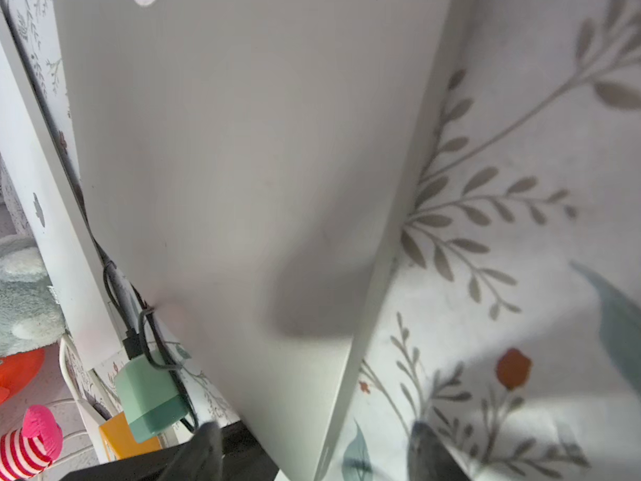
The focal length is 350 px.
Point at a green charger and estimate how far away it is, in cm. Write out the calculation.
Position in the image: (155, 407)
Edge pixels: (129, 361), (164, 429)
Span in the image = sqrt((164 - 129)^2 + (429 - 361)^2) = 76 px
Actual span ≈ 4.7 cm
Distance from the camera = focal length * actual span / span in the image = 350 * 4.7 / 76 = 21.6 cm
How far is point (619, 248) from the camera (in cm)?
6.1
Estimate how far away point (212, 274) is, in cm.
14.2
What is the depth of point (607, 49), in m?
0.06
